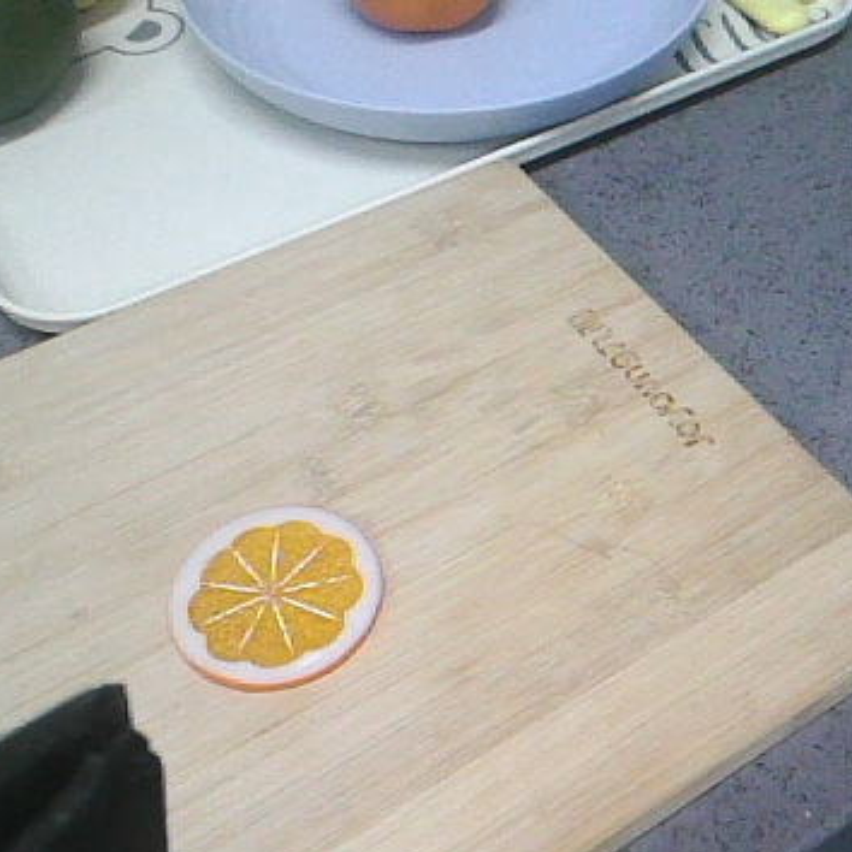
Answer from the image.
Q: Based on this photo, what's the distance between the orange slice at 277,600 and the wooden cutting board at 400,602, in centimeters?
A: Around 3.3 centimeters, point to point.
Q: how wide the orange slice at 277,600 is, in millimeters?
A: 57 millimeters
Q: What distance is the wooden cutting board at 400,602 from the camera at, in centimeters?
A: It's roughly 32.9 centimeters from the lens.
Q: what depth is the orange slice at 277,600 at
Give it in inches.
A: It's roughly 12.8 inches from the lens.
